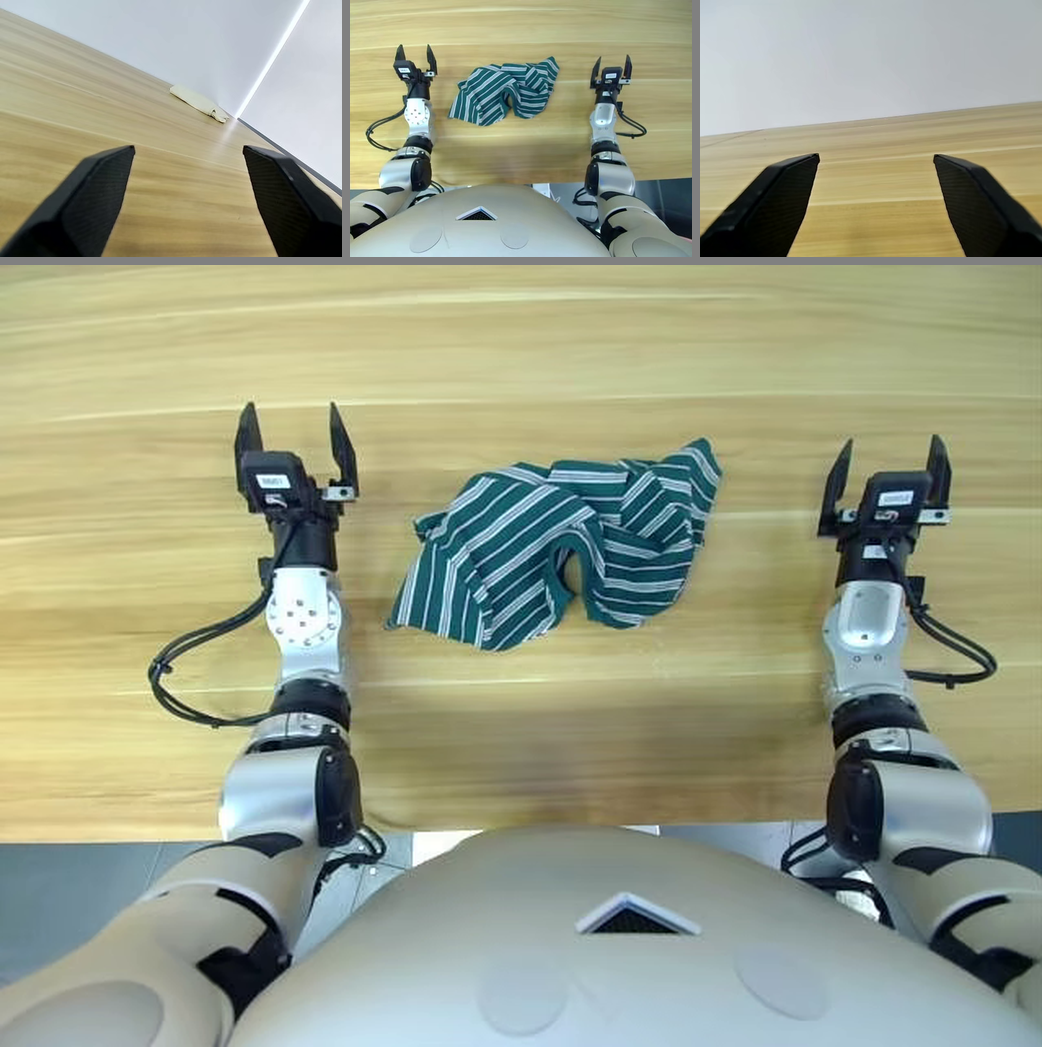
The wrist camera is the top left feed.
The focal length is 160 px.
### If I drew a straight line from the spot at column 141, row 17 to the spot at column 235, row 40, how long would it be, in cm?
My estimate is 39.4 centimeters.

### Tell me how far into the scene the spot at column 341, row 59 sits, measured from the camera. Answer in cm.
57.0 centimeters, roughly.

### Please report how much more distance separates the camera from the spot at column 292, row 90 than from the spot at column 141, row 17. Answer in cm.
13.2 centimeters, approximately.

